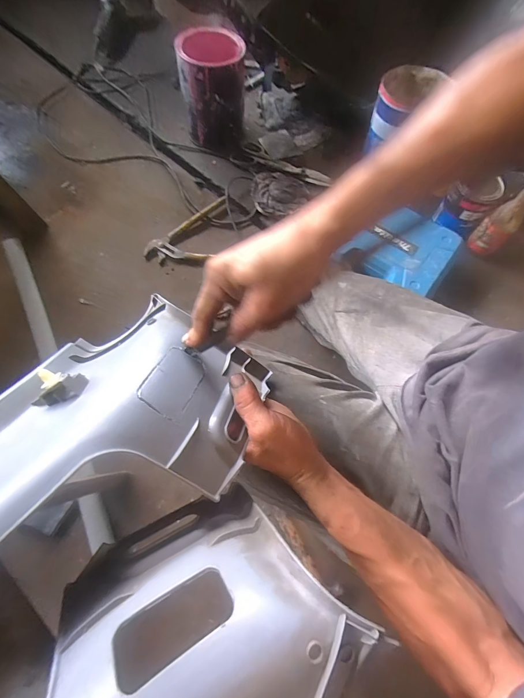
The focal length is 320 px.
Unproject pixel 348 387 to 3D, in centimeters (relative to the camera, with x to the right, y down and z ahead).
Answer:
(10.9, 4.9, 40.4)

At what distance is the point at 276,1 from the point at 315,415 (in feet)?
3.500

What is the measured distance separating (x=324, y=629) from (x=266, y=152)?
97.8 centimetres

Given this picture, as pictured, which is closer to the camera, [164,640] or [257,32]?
[164,640]

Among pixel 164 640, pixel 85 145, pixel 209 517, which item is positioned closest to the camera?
pixel 164 640

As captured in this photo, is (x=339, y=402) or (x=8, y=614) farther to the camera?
(x=339, y=402)

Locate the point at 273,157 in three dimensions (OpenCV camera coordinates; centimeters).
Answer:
(3.0, -51.7, 87.0)

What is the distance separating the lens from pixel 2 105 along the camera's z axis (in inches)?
36.45

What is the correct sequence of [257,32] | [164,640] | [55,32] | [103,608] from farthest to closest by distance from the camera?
[55,32], [257,32], [103,608], [164,640]

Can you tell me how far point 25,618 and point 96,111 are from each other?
3.893ft

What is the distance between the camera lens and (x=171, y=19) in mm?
912

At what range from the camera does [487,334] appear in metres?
0.412

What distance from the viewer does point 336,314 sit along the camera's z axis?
1.770 feet

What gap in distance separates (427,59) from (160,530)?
1383 mm

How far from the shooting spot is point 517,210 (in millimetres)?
679

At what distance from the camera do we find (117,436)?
0.222m

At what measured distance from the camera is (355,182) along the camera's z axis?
234 millimetres

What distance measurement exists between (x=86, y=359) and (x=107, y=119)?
965 mm

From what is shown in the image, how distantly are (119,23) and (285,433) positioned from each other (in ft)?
4.561

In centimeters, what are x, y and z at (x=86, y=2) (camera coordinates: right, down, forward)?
(-67.9, -134.5, 125.2)

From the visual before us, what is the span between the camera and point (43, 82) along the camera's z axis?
0.973 meters

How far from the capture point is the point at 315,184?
84.0 centimetres

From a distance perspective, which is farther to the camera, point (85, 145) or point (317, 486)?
point (85, 145)
